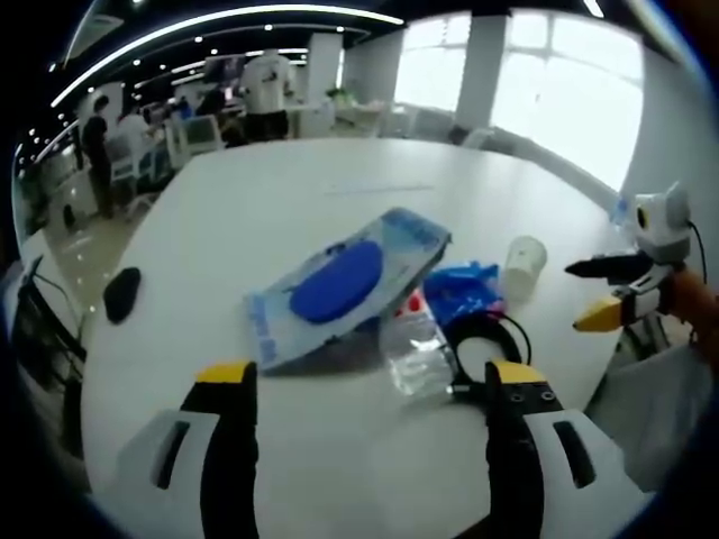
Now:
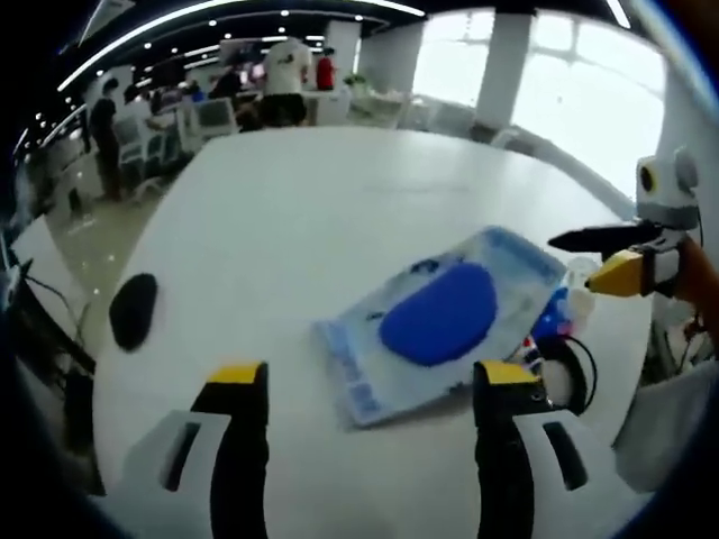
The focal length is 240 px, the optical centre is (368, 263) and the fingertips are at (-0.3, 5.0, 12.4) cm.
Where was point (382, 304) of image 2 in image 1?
[297, 280]
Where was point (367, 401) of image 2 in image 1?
[271, 352]
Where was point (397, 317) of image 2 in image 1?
[304, 289]
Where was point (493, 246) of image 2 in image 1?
[391, 225]
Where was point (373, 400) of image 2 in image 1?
[275, 351]
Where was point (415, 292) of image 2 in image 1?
[320, 269]
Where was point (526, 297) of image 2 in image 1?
[406, 264]
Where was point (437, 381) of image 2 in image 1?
[321, 335]
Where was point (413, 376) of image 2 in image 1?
[307, 333]
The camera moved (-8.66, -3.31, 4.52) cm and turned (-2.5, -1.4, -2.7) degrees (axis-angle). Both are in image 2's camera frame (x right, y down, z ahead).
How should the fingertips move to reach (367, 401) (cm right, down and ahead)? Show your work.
Match in image 1: (271, 352)
Lens distortion: too large to triangulate
Depth ≈ 15.4 cm
Right of the camera ≈ -0.1 cm
Down from the camera ≈ 10.1 cm
Offset = (right, down, depth) - fingertips = (-0.1, 10.1, 15.4) - (-0.3, 5.0, 12.4) = (0.2, 5.1, 3.0) cm
Would closing now pinch that exact spot? no
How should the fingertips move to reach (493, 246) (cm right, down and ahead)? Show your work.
Match in image 1: (391, 225)
Lens distortion: too large to triangulate
Depth ≈ 20.0 cm
Right of the camera ≈ 11.5 cm
Down from the camera ≈ -1.6 cm
Offset = (right, down, depth) - fingertips = (11.5, -1.6, 20.0) - (-0.3, 5.0, 12.4) = (11.8, -6.6, 7.6) cm
Would closing now pinch that exact spot? no
